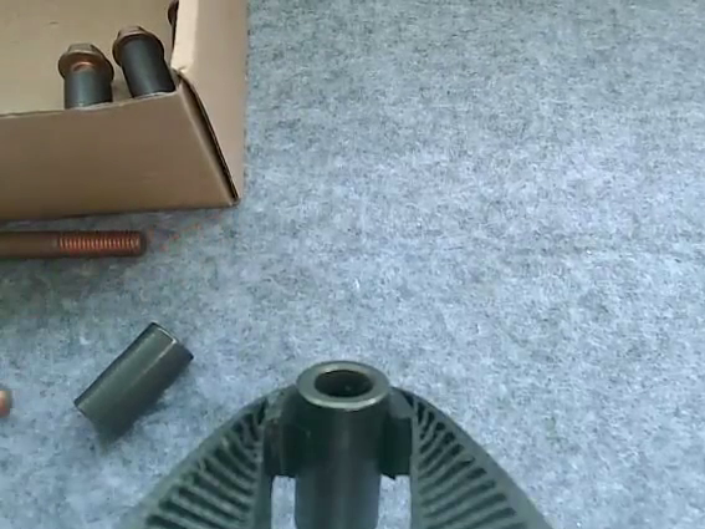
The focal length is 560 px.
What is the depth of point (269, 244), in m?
0.211
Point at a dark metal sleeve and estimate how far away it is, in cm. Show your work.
Position in the image: (147, 367)
Opposite edges: (113, 361), (155, 401)
Apparent span = sqrt((155 - 113)^2 + (401 - 361)^2) = 58 px
True span: about 1.8 cm
Distance from the camera = focal length * true span / apparent span = 560 * 1.8 / 58 = 17.4 cm
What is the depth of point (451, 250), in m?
0.210
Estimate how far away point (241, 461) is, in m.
0.101
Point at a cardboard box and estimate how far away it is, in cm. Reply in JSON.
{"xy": [162, 152], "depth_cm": 18.0}
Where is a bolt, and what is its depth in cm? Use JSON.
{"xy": [83, 67], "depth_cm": 21.3}
